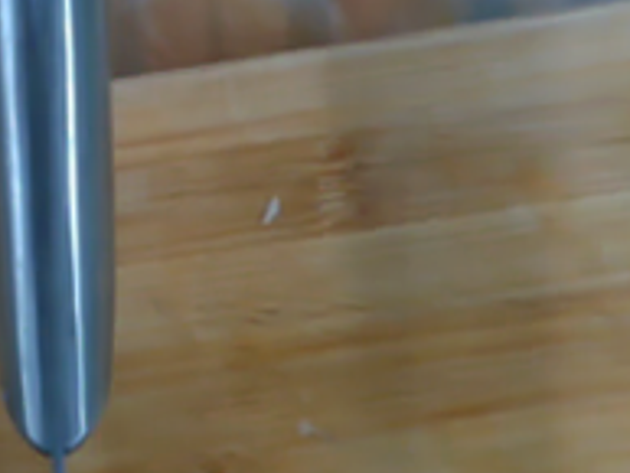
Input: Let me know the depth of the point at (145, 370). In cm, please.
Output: Estimated at 30.0 cm.
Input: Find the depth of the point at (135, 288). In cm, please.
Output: Close to 30.0 cm.
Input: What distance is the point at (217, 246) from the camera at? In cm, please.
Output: I'd say 30.2 cm.
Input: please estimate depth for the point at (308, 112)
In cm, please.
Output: Depth: 30.6 cm.
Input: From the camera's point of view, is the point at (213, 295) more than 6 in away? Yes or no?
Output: yes
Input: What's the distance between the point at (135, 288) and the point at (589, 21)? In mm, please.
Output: Straight line: 108 mm.
